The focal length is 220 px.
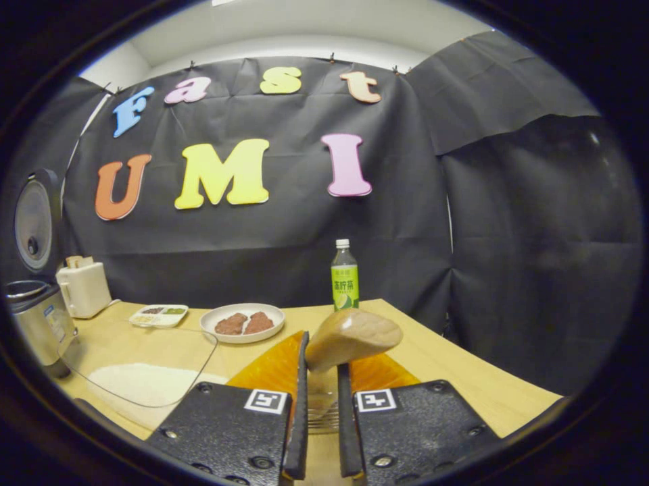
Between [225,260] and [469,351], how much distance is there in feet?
3.521

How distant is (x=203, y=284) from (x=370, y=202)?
67.6 centimetres

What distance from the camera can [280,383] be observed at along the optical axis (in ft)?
0.257

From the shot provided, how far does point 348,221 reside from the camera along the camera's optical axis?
0.760 meters

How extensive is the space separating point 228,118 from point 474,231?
110.7 cm

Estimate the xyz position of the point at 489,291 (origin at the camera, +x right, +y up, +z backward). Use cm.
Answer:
(63.6, -20.8, -63.9)

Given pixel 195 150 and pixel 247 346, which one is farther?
pixel 195 150

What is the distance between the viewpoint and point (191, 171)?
2.133ft

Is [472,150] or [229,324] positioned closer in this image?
[229,324]

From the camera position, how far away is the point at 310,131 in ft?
2.475

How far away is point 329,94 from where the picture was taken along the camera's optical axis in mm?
771

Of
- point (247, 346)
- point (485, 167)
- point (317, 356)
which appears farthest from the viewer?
point (485, 167)

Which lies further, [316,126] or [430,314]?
[430,314]

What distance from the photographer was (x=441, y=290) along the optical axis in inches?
32.37

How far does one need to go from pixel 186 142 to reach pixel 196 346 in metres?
0.806

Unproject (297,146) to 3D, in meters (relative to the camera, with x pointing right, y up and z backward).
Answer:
(-0.101, 0.412, -0.744)

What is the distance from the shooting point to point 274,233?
0.704m

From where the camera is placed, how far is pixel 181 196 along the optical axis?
0.639 meters

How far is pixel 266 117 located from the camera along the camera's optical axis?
28.53 inches

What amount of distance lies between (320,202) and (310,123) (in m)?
0.394

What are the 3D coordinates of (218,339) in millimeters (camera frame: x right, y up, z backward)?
(-211, -218, -360)

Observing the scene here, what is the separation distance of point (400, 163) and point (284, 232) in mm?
564

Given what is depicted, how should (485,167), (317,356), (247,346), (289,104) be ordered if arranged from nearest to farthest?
1. (317,356)
2. (247,346)
3. (485,167)
4. (289,104)
